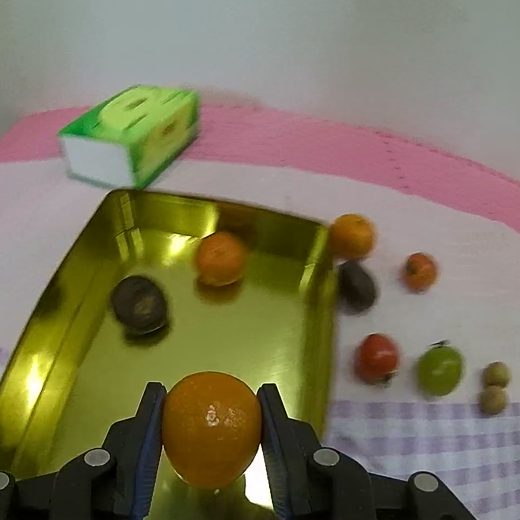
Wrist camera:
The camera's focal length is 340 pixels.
In the horizontal range covered by the dark fruit located at 357,285 and the orange fruit located at 221,256, is the dark fruit located at 357,285 at the left or right end?
right
Suppose the green fruit located at 440,365 is dragged straight away from the orange fruit located at 221,256. Which way does it move in the camera's view, right or left?
right
To push the dark fruit located at 357,285 off the nearer of the photo's left and right edges, which side of it do I poke, left or right?
left
